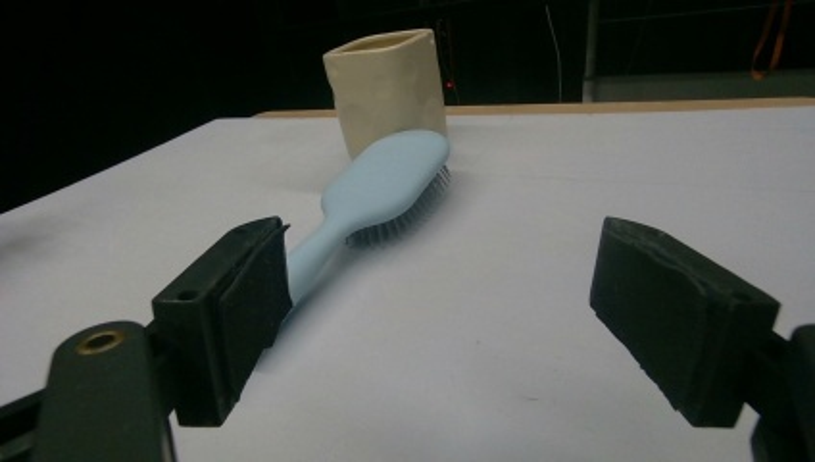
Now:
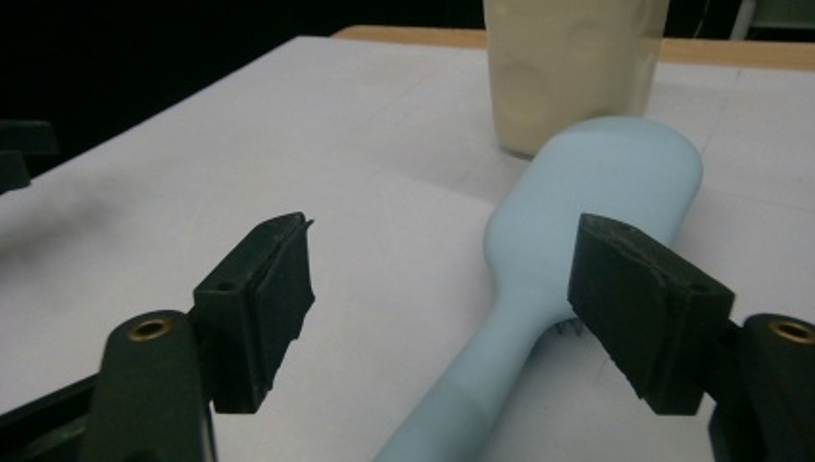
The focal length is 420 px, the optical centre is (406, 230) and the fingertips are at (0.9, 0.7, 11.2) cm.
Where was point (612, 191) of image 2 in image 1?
[393, 163]
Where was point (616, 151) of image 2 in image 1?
[399, 144]
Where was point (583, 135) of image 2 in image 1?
[385, 140]
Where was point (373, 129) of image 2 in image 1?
[270, 168]
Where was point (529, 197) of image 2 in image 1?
[350, 174]
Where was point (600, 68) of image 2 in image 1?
[393, 102]
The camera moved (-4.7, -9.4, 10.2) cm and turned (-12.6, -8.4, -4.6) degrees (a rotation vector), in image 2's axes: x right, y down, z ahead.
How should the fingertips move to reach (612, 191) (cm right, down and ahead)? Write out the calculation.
Same point in image 1: (393, 163)
Lens distortion: small
Without the rotation = (393, 163) rotated by (12.6, 8.4, 4.6) degrees = (466, 64)
Shift in x = 466 - 612 = -146 px
Pixels from centre = 466 - 406 = 60 px
Depth = (focal length · move right - pixels from centre · move ahead) / shift = (420 · (-4.7) - 60 · 10.2) / (-146) = (-1974 - 612) / (-146) = -2586 / (-146) = 17.7 cm
Right of the camera = (x - centre x) · depth / focal length = (612 - 406) · 17.7 / 420 = 8.7 cm
Down from the camera = (y - centre y) · depth / focal length = (191 - 230) · 17.7 / 420 = -1.6 cm
From the fingertips = (right, down, depth) - fingertips = (8.7, -1.6, 17.7) - (0.9, 0.7, 11.2) = (7.8, -2.3, 6.5) cm
Would closing now pinch that exact spot? no
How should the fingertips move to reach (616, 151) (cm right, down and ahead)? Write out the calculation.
Same point in image 1: (399, 144)
Lens distortion: small
Without the rotation = (399, 144) rotated by (12.6, 8.4, 4.6) degrees = (474, 42)
Shift in x = 474 - 616 = -142 px
Pixels from centre = 474 - 406 = 68 px
Depth = (focal length · move right - pixels from centre · move ahead) / shift = (420 · (-4.7) - 68 · 10.2) / (-142) = (-1974 - 693.6) / (-142) = -2667.6 / (-142) = 18.8 cm
Right of the camera = (x - centre x) · depth / focal length = (616 - 406) · 18.8 / 420 = 9.4 cm
Down from the camera = (y - centre y) · depth / focal length = (151 - 230) · 18.8 / 420 = -3.5 cm
From the fingertips = (right, down, depth) - fingertips = (9.4, -3.5, 18.8) - (0.9, 0.7, 11.2) = (8.5, -4.2, 7.6) cm
Would closing now pinch that exact spot? no
